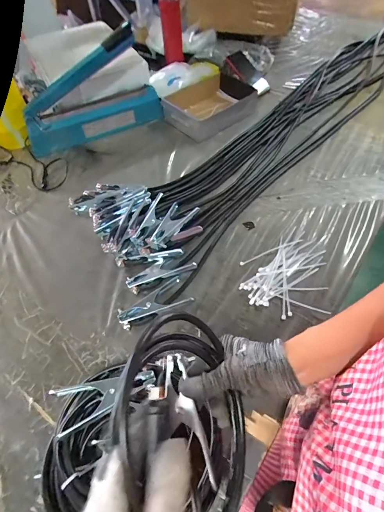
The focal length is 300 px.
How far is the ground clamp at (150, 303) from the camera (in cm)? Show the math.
Edge pixels: (124, 329), (191, 297)
Physical span ~ 13.7 cm
Span in pixels = sqrt((191 - 124)**2 + (329 - 297)**2) = 74 px
Distance = focal length * physical span / span in pixels = 300 * 13.7 / 74 = 55.5 cm
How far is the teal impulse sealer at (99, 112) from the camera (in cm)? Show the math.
Edge pixels: (27, 130), (154, 89)
Physical span ~ 38.0 cm
Span in pixels = sqrt((154 - 27)**2 + (130 - 89)**2) = 133 px
Distance = focal length * physical span / span in pixels = 300 * 38.0 / 133 = 85.7 cm
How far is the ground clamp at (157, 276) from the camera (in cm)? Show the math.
Edge pixels: (129, 289), (194, 262)
Physical span ~ 13.9 cm
Span in pixels = sqrt((194 - 129)**2 + (289 - 262)**2) = 70 px
Distance = focal length * physical span / span in pixels = 300 * 13.9 / 70 = 59.6 cm
